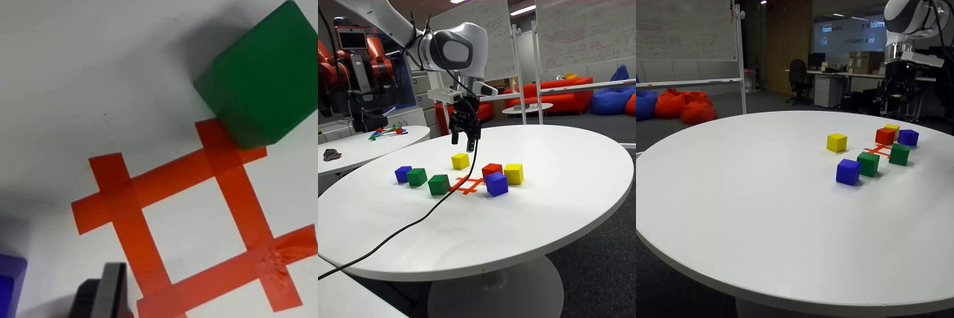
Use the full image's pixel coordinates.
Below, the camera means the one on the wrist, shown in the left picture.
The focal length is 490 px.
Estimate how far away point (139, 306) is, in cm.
28.2
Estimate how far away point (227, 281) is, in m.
0.288
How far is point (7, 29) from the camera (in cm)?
26.1
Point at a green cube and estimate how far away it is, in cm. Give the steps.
Pixel: (277, 71)
Edge pixels: (238, 39), (303, 120)
Size in pixels = √((303 - 238)² + (120 - 39)²) = 104 px
Actual size ≈ 4.9 cm
Distance = focal length · actual size / size in pixels = 490 · 4.9 / 104 = 23.1 cm
